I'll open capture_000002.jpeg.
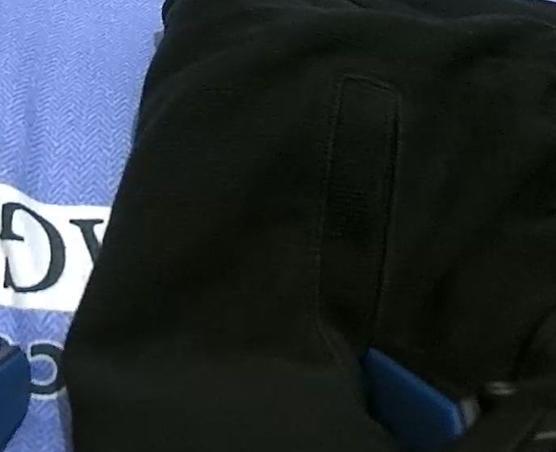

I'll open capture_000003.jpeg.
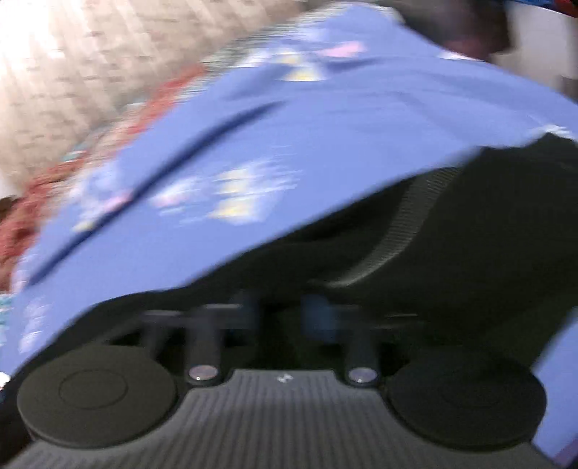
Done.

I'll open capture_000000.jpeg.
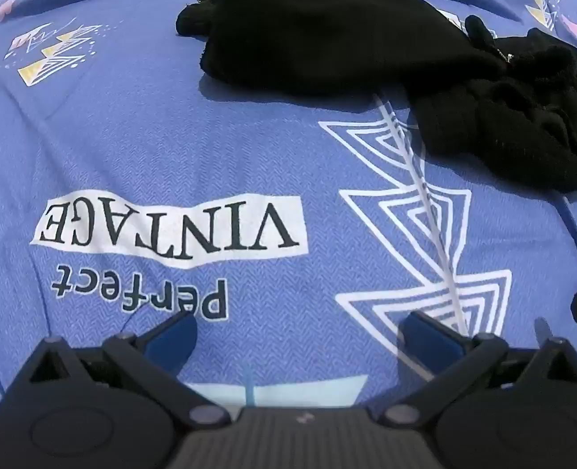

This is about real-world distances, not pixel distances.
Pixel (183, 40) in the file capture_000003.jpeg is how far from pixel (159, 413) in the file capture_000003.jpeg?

Straight line: 51.8 inches.

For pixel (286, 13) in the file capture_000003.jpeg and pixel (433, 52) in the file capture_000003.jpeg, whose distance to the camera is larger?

Pixel (286, 13) in the file capture_000003.jpeg is farther.

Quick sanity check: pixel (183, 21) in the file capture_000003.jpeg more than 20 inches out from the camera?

Yes

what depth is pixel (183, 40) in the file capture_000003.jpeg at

Its depth is about 34.8 inches.

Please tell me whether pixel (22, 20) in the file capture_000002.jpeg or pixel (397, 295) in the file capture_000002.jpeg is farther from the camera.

I think pixel (22, 20) in the file capture_000002.jpeg.

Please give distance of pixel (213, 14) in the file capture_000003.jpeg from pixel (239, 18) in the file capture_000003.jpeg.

Looks like 4.5 inches.

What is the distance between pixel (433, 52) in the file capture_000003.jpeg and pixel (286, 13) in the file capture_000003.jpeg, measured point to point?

I'd say 34.1 inches.

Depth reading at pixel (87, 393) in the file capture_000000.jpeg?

Roughly 2.3 inches from the viewpoint.

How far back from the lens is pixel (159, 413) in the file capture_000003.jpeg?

1.7 inches from the camera.

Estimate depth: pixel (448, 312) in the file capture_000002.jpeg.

5.6 inches from the camera.

